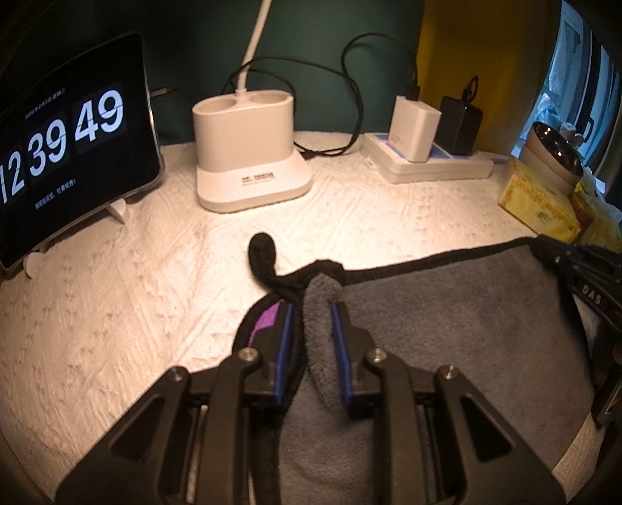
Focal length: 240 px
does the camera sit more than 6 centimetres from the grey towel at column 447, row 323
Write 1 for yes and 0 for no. 1
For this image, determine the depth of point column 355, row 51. It's 17.8 centimetres away.
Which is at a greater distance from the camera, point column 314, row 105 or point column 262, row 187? It's point column 314, row 105.
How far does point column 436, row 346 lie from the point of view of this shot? Somewhere near 11.1 centimetres.
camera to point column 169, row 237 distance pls Close to 15.7 centimetres.
